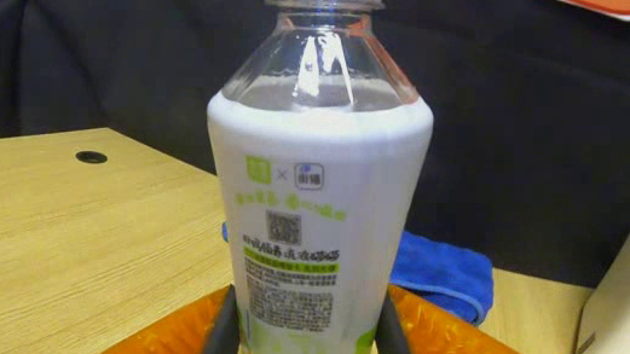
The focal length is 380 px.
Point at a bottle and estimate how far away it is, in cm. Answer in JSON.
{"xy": [319, 114], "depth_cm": 8.3}
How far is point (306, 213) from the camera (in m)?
0.09
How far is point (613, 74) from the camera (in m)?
0.29
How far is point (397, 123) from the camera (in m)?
0.09
